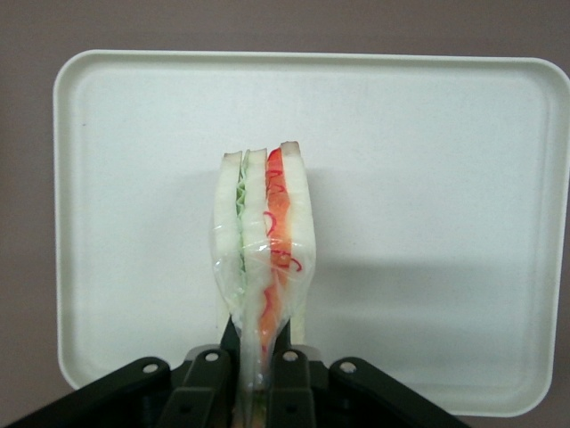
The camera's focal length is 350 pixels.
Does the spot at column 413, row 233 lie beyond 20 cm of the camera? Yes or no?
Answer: yes
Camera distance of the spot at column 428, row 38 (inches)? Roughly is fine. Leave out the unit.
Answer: 10
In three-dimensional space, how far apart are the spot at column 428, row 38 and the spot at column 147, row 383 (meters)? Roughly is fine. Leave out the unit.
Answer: 0.28
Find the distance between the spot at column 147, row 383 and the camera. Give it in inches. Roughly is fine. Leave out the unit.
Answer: 4
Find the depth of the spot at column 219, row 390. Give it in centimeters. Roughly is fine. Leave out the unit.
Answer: 10
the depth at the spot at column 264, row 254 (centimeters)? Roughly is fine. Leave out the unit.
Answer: 14
